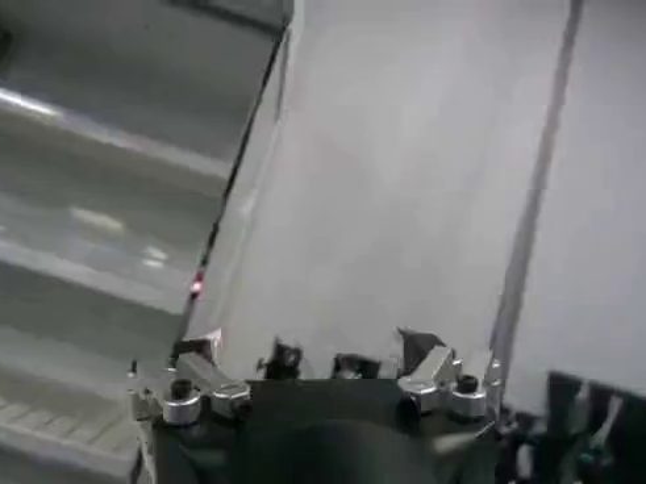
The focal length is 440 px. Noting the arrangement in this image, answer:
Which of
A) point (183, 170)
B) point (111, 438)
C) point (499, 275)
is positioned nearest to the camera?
point (111, 438)

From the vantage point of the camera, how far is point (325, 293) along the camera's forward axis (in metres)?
1.569

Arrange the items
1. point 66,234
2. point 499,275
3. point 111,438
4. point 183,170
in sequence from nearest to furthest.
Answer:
point 111,438 → point 183,170 → point 66,234 → point 499,275

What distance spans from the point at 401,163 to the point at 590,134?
0.812m

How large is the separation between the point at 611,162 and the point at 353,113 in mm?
1081

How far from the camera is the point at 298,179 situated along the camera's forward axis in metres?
1.614

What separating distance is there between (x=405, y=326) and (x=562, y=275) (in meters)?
0.672

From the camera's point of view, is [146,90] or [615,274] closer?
[146,90]

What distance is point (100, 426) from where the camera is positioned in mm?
1042

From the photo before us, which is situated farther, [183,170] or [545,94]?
[545,94]

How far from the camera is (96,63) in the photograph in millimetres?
1422

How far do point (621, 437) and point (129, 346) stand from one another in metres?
1.475

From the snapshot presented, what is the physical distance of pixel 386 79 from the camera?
1.737 metres

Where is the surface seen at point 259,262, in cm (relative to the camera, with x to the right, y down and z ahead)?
(-22.5, 7.2, 153.3)

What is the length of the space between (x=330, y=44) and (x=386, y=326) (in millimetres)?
1110

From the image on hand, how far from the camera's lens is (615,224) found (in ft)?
5.919

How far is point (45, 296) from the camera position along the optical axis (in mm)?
1265

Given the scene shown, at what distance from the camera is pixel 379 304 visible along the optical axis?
5.285 ft

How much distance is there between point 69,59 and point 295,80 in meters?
0.790

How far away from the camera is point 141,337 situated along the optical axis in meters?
1.287

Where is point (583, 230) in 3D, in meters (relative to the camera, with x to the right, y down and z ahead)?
(1.035, -0.044, 1.783)

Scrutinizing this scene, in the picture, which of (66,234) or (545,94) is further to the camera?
(545,94)

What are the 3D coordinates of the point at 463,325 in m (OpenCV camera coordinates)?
(0.529, 0.316, 1.669)
